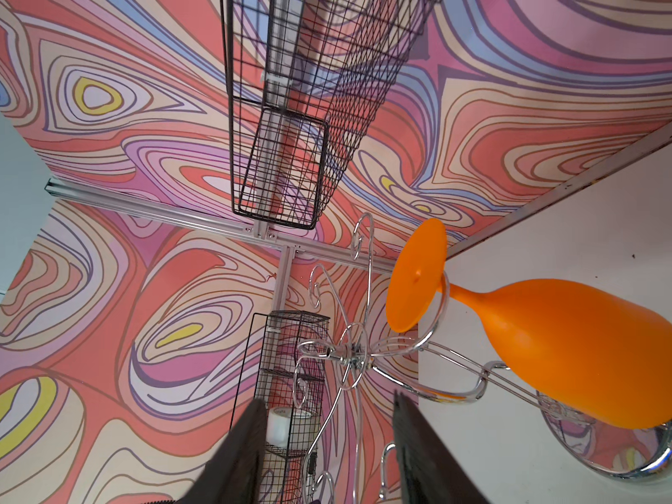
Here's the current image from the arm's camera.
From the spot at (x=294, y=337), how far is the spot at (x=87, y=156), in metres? 0.578
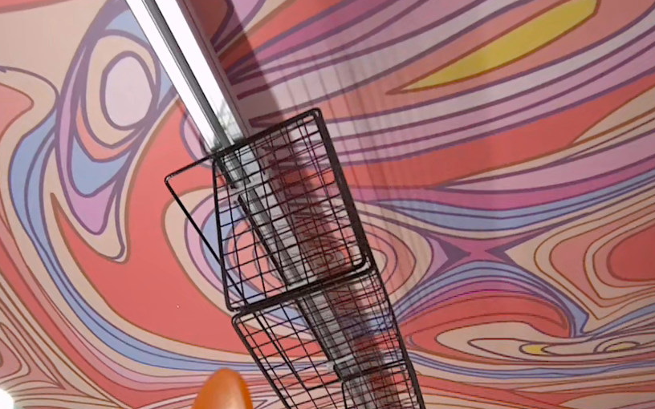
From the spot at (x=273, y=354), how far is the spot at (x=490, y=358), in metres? 0.293
